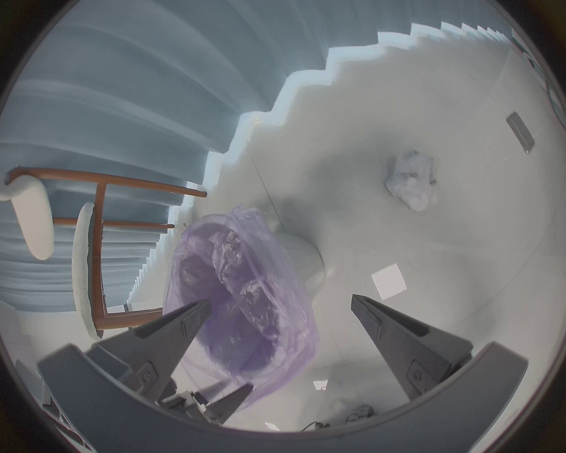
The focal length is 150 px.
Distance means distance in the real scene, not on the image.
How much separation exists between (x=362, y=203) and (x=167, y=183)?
65.5 cm

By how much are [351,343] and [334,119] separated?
590 mm

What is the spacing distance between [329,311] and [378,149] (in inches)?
16.08

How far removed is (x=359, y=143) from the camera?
1.062 feet

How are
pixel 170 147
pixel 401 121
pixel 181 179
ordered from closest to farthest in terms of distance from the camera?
pixel 401 121 < pixel 170 147 < pixel 181 179

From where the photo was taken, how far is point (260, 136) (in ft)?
1.573

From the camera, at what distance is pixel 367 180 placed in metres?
0.315

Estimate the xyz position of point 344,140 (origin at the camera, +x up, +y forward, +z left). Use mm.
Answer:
(221, 341, -159)

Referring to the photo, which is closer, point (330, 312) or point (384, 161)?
point (384, 161)

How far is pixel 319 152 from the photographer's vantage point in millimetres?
374

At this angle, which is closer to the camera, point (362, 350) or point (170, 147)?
point (362, 350)

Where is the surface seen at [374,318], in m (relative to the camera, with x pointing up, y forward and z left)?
(-0.049, 0.065, -0.049)

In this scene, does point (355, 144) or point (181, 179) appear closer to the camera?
point (355, 144)

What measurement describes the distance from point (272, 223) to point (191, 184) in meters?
0.421

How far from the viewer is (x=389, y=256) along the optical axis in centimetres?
28.4

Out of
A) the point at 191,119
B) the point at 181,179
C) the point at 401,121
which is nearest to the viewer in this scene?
the point at 401,121

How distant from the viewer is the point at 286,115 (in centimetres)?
43.1

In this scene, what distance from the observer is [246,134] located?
1.689 feet

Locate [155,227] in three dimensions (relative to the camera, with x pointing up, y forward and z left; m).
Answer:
(-0.001, 0.650, 0.657)

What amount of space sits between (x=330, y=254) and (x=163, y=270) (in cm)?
102.0

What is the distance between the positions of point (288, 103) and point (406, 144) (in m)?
0.387

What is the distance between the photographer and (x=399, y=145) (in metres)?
0.276

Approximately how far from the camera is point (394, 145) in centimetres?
28.2
